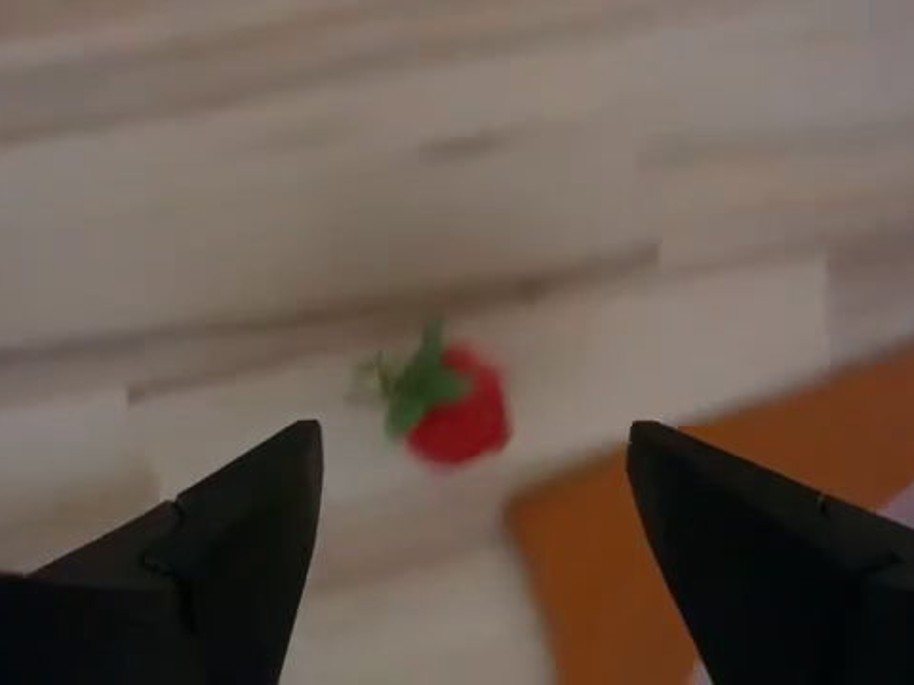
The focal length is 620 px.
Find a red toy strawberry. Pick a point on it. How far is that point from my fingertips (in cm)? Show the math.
Where the fingertips would meet: pixel (480, 456), depth ≈ 11.0 cm
Red toy strawberry: pixel (442, 392), depth ≈ 15.3 cm
Forward = object depth − fingertip depth = 15.3 − 11.0 = 4.3 cm
Right of the fingertips ≈ -0.5 cm
Down from the fingertips ≈ -0.8 cm
Total distance = √(forward² + right² + down²) = √(4.3² + (-0.5)² + (-0.8)²) = 4.4 cm
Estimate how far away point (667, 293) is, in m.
0.182
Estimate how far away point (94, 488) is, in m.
0.176
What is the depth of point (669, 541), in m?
0.093
